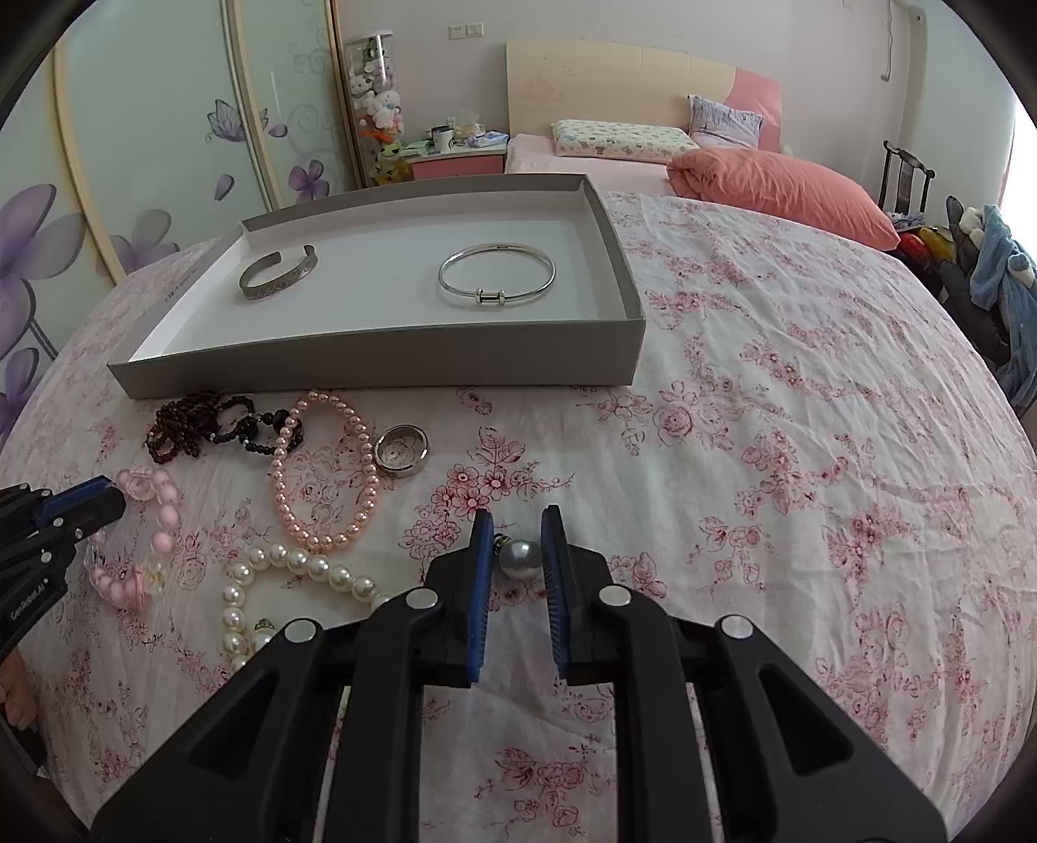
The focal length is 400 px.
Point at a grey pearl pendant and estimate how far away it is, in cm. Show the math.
Pixel: (516, 554)
Edges: (519, 539), (519, 580)
Apparent span = 580 - 539 = 41 px
True span: about 1.3 cm
Depth = focal length * true span / apparent span = 400 * 1.3 / 41 = 12.7 cm
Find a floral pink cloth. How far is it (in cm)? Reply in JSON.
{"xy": [811, 460], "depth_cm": 14.0}
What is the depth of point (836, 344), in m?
0.190
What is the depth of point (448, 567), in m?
0.093
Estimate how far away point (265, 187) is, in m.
1.144
